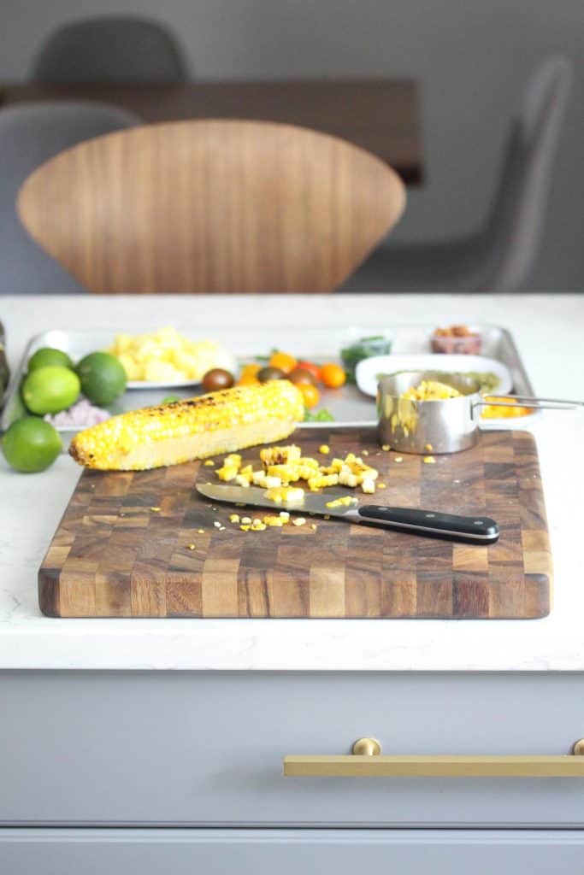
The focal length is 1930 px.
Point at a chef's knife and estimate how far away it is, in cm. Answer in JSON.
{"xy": [364, 514], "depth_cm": 144.6}
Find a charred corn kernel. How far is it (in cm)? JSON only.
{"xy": [191, 429], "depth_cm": 159.0}
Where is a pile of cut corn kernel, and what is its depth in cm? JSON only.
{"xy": [293, 473], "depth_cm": 153.1}
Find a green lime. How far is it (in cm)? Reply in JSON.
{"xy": [50, 390], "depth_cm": 174.8}
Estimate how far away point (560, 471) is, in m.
1.640
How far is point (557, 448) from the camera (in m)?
1.690
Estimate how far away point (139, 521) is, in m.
1.472
